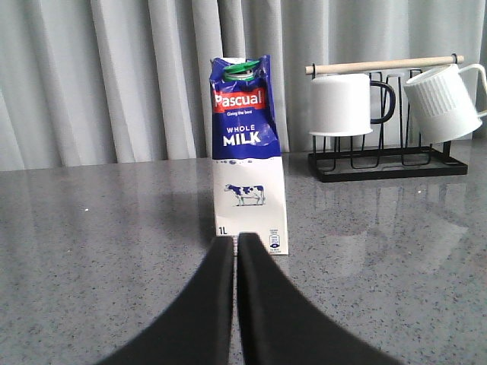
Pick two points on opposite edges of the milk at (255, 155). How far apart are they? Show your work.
Actual span ~ 6.7 cm
Edges: (213, 158), (282, 154)
Span in the image = sqrt((282 - 213)**2 + (158 - 154)**2) = 69 px
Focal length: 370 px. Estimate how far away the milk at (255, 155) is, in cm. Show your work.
Depth = focal length * actual span / span in the image = 370 * 6.7 / 69 = 35.9 cm
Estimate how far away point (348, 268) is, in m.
0.358
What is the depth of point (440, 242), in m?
0.396
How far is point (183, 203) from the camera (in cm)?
54.5
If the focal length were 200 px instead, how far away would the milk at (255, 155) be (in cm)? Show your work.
Depth = focal length * actual span / span in the image = 200 * 6.7 / 69 = 19.4 cm
